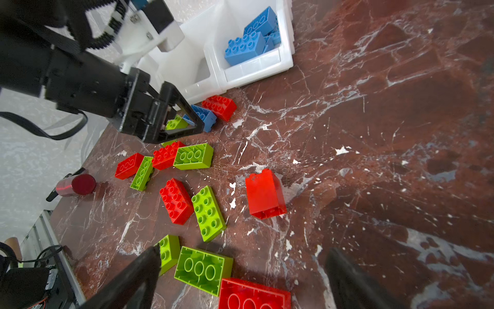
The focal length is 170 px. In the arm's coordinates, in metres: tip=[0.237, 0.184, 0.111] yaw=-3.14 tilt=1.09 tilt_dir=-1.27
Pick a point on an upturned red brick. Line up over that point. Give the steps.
Upturned red brick: at (254, 294)
Where the gripper would land: (289, 261)
Error right in the picture ≈ -0.032 m
Error up in the picture ≈ -0.024 m
Picture right, in the arm's axes = (cos(yaw), sin(yaw)) = (cos(-3.14), sin(-3.14)) = (-1.000, -0.002)
Picture up, in the arm's axes = (-sin(yaw), cos(yaw)) = (0.002, -1.000)
Move = error right * picture right + error up * picture up = -0.032 * (-1.000, -0.002) + (-0.024) * (0.002, -1.000) = (0.032, 0.024) m
New position = tip + move = (0.237, 0.184) + (0.032, 0.024) = (0.269, 0.208) m
Length of the move = sqrt(0.032^2 + 0.024^2) = 0.040 m
Already lined up (within 0.02 m)? 0.040 >= 0.02, so no
